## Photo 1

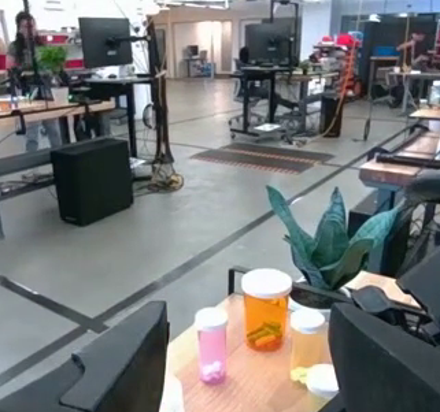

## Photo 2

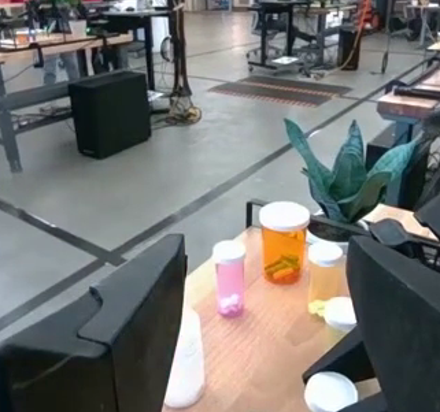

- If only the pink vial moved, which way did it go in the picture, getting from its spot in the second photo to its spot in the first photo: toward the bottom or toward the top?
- toward the bottom
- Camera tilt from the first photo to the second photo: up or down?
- down
